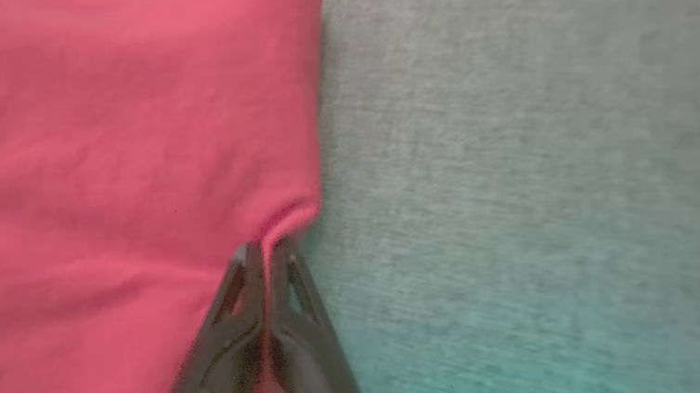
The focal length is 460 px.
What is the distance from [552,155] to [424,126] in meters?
0.03

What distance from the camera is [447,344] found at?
9.9 centimetres

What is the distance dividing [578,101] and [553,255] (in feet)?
0.13

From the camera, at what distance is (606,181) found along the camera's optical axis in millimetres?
111

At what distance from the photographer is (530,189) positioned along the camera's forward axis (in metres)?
0.11

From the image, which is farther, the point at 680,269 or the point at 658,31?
the point at 658,31

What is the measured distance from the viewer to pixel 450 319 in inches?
3.99

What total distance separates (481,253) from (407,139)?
0.03 m

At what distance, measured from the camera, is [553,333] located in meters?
0.10

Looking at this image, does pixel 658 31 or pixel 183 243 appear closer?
pixel 183 243

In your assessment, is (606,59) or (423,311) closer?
(423,311)

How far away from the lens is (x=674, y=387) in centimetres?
9.2

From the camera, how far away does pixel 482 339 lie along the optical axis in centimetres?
9.9

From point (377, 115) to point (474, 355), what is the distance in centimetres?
6.3

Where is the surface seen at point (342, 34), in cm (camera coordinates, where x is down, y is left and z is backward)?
(-4.8, 0.3, -14.0)

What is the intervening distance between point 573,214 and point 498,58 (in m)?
0.05

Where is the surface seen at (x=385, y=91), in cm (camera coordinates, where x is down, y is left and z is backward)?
(-2.8, -0.9, -12.8)

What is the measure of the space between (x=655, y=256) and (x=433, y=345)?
4.7 centimetres

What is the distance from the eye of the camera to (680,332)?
3.79 inches

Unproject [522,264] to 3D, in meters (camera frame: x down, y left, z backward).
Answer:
(0.015, -0.036, -0.105)

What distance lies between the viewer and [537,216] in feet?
0.36
